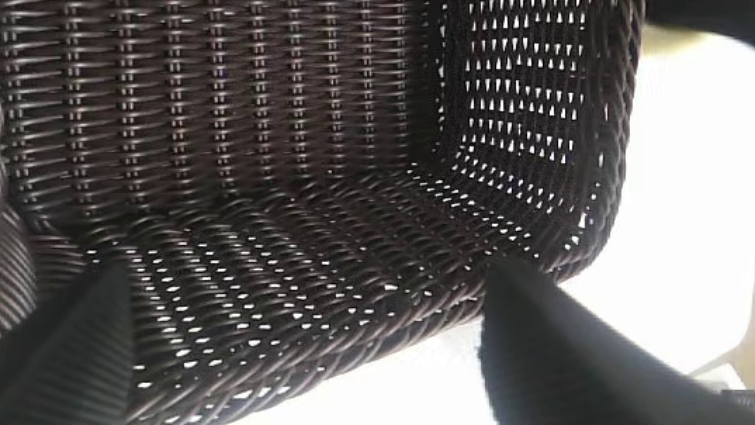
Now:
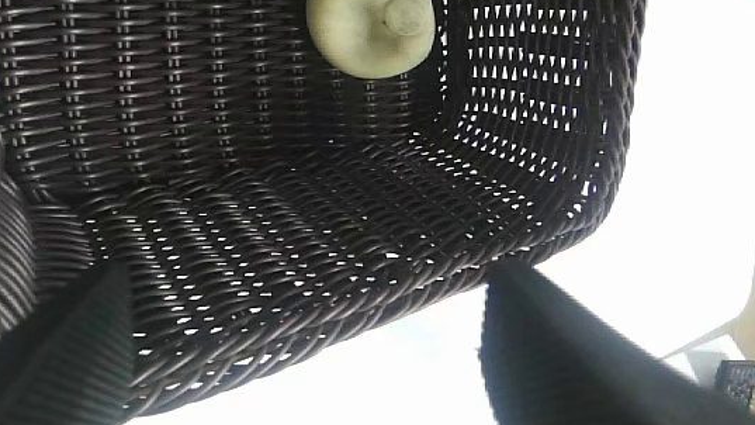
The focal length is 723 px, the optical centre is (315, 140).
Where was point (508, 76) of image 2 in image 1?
[505, 108]
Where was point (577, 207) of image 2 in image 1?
[574, 239]
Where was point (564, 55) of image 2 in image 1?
[560, 88]
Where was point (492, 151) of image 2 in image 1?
[490, 182]
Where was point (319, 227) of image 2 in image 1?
[318, 258]
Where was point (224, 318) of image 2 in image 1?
[223, 351]
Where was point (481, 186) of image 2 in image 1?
[479, 217]
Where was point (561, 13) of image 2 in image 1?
[557, 47]
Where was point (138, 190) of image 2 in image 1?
[139, 221]
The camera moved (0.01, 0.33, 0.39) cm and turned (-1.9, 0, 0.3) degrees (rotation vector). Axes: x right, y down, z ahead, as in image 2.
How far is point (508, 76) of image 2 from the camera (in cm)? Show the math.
Match in image 1: (505, 108)
Lens distortion: small
Corrected for the turn = (505, 108) rotated by (1.9, 0, -0.3) degrees = (505, 83)
Parallax in y = 83 − 76 = 7 px, too small to triangulate
Depth by eye ≈ 34.7 cm
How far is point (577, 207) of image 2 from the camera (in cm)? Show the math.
Match in image 1: (574, 239)
Lens distortion: small
Corrected for the turn = (574, 239) rotated by (1.9, 0, -0.3) degrees = (573, 213)
Parallax in y = 213 − 207 = 6 px, too small to triangulate
Depth by eye ≈ 32.2 cm
